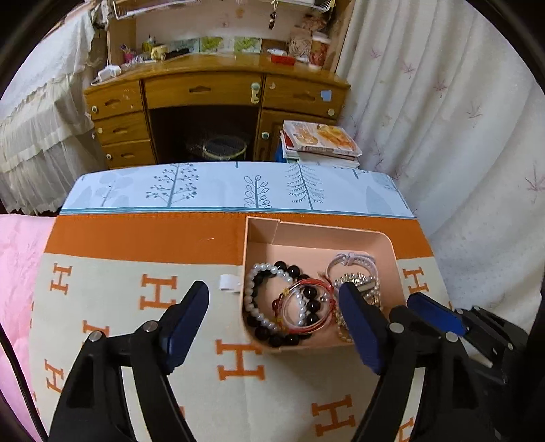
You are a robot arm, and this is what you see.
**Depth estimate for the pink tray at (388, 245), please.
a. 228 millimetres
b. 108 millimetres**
a

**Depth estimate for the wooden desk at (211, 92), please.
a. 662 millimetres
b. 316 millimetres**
a

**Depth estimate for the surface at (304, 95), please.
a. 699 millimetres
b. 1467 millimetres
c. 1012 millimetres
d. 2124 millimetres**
a

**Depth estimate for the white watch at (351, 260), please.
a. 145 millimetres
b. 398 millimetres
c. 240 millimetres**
c

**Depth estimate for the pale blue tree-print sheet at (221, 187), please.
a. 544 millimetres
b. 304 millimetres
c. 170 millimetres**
b

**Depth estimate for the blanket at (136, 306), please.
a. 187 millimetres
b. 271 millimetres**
a

